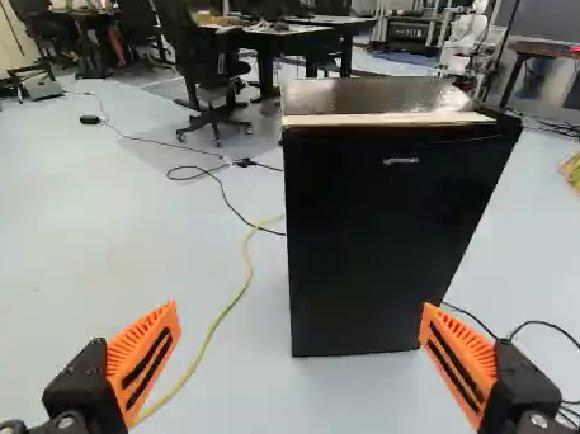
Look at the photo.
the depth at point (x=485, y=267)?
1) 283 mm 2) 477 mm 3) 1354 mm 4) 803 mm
3)
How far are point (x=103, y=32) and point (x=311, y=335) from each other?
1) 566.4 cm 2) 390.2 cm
1)
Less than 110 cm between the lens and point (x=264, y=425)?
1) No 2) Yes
2)
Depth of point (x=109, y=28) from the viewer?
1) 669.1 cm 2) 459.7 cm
2)
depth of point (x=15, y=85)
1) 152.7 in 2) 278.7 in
1)
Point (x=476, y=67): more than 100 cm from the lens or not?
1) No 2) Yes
2)
